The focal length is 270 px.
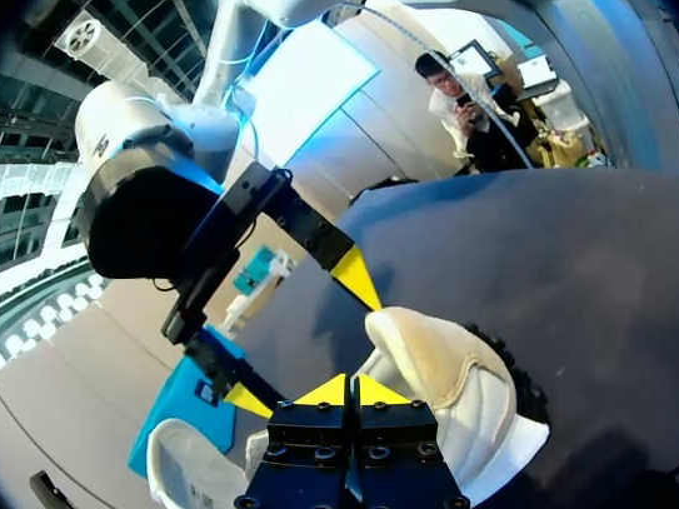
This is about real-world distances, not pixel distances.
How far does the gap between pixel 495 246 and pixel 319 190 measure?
2.060m

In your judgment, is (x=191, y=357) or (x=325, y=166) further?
(x=325, y=166)

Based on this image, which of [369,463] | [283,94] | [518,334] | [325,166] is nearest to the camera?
[369,463]

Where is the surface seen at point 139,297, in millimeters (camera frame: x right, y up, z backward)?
(-1992, -371, -2048)

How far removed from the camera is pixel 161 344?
202.0 cm

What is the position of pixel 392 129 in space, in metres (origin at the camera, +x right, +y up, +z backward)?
(0.404, 1.004, -1.916)

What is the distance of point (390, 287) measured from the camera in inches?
14.37

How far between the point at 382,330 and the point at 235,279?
1996 millimetres

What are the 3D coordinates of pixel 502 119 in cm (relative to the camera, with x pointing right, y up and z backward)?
(100.3, 88.1, -128.2)

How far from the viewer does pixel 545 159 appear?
1424 millimetres

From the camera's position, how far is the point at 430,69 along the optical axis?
1.092 meters

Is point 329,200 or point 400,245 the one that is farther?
point 329,200

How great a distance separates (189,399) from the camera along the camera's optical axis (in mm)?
369

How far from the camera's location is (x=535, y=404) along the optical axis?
11.1 centimetres

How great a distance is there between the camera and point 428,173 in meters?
2.072

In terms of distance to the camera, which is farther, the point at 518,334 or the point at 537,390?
the point at 518,334

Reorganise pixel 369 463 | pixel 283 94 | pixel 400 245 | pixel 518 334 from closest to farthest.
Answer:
pixel 369 463 < pixel 518 334 < pixel 400 245 < pixel 283 94

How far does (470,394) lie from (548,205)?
24.7 cm

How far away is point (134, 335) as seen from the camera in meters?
1.834

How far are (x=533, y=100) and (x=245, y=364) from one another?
2.029 meters

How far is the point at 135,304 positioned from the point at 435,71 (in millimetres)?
3001

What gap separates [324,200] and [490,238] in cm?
205.2

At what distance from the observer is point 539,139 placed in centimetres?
160.5
